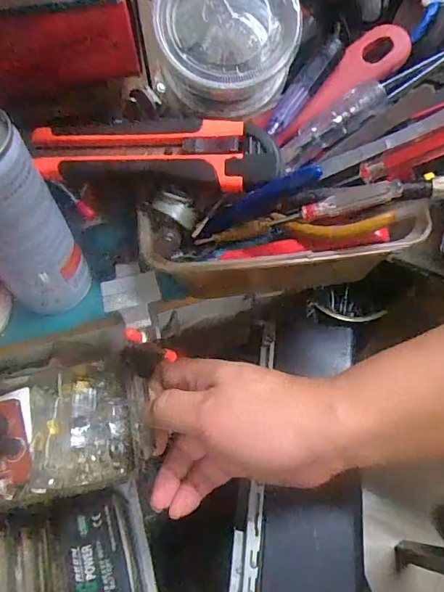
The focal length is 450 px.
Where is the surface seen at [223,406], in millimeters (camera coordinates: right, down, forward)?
(1, 63, 259)

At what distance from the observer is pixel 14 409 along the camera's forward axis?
0.31 m

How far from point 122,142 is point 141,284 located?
0.272ft

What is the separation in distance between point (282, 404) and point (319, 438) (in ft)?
0.09

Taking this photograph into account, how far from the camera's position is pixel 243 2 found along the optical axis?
247mm

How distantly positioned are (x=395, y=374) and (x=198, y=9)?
0.747 feet

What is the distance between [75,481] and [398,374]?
0.714 feet

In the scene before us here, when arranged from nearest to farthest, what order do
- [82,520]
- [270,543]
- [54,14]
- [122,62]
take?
[54,14] < [122,62] < [270,543] < [82,520]

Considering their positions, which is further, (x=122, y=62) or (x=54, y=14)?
(x=122, y=62)

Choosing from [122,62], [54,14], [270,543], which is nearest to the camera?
[54,14]

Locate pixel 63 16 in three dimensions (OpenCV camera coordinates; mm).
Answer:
(-86, -151, 244)

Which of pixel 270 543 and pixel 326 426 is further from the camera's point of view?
pixel 270 543

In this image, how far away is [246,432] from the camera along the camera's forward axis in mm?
252

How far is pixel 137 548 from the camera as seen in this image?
1.368ft

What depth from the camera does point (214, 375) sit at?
0.924ft

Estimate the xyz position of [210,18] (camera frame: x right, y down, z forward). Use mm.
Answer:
(-7, -154, 251)

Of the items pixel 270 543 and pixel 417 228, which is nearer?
pixel 417 228

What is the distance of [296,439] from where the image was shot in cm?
25.0

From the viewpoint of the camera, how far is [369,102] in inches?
10.03

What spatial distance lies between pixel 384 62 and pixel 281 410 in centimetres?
21.2

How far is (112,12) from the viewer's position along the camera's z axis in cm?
25.1

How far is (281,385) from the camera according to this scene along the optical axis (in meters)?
0.27
